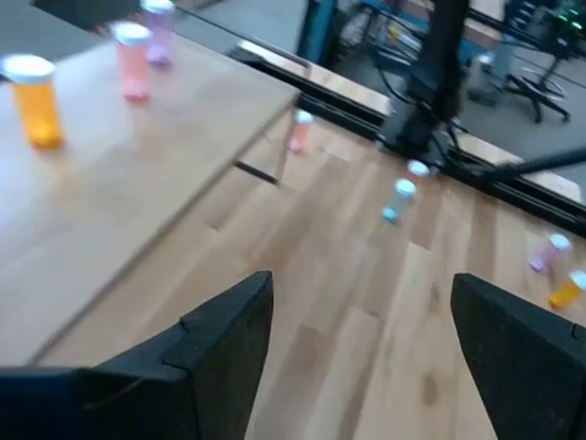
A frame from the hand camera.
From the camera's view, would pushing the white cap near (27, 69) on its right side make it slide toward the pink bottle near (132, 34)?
no
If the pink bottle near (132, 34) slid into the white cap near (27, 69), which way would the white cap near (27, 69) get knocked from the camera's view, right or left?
left
